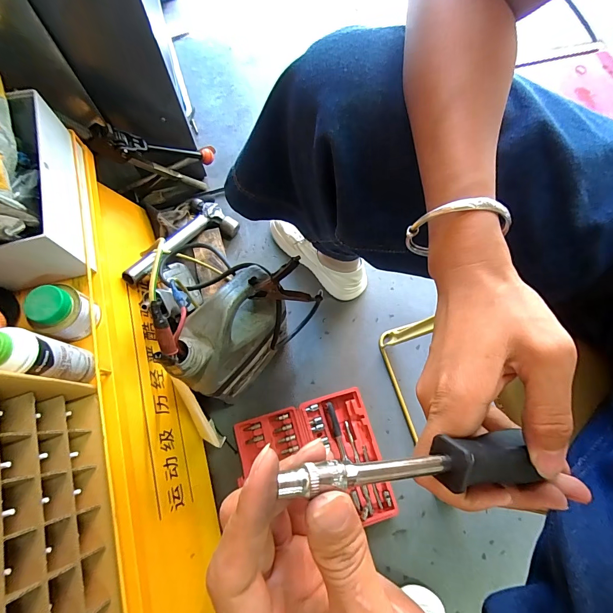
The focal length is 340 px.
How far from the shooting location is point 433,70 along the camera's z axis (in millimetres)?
222

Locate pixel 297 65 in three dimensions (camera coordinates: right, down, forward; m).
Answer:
(-0.008, -0.211, 0.296)

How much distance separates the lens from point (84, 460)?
1.323ft

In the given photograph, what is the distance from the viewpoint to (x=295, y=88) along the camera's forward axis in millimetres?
302

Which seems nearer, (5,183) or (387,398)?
(5,183)

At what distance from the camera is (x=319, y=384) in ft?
2.354

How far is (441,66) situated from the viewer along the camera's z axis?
0.714ft

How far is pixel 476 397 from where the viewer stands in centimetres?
15.8

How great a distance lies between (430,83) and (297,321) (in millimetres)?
504

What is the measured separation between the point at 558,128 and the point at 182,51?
3.531 feet

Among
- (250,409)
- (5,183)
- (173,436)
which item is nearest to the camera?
(5,183)

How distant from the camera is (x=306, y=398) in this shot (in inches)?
27.72

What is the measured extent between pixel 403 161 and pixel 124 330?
1.727 ft

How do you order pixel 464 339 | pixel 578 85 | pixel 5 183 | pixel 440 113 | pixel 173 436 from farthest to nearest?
pixel 578 85, pixel 173 436, pixel 5 183, pixel 440 113, pixel 464 339

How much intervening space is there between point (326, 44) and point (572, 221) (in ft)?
0.889

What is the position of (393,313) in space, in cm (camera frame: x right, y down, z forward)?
(19.8, 1.5, 76.8)

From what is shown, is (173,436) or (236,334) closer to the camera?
(236,334)

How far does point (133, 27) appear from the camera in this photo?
0.569m

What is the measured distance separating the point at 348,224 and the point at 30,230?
379 millimetres

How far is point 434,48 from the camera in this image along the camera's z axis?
222 millimetres

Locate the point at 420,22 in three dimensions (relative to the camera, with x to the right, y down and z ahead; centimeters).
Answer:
(7.9, -19.7, 23.5)

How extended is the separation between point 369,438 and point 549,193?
0.519m

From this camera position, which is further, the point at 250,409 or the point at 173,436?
the point at 250,409
